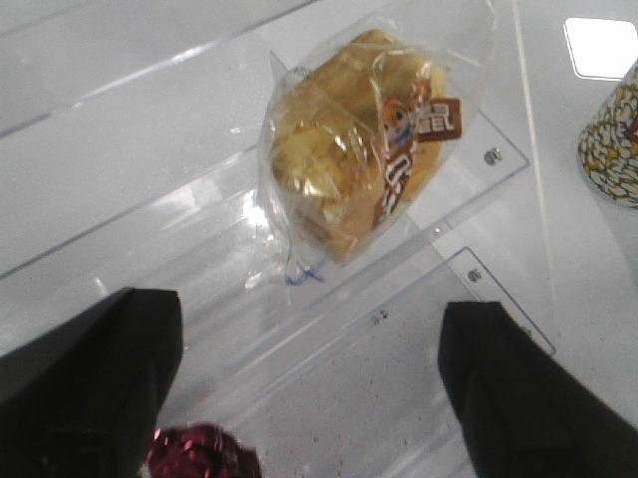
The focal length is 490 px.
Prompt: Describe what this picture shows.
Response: A wrapped bread-like item lies on a pale surface with long straight edges, with a shiny dark red object at the bottom, a speckled object at the right edge, and two dark gripper fingers in the foreground.

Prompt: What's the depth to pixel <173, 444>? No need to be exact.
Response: 0.17 m.

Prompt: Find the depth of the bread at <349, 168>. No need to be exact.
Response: 0.17 m.

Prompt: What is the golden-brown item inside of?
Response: A clear plastic wrapper

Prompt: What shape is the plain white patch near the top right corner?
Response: It looks like a rectangle.

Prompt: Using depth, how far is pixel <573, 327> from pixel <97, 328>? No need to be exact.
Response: 0.32 m.

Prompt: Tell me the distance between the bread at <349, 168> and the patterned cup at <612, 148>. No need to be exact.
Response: 0.27 m.

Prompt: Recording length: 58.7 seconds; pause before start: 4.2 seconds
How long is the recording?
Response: The recording is 58.7 seconds long.

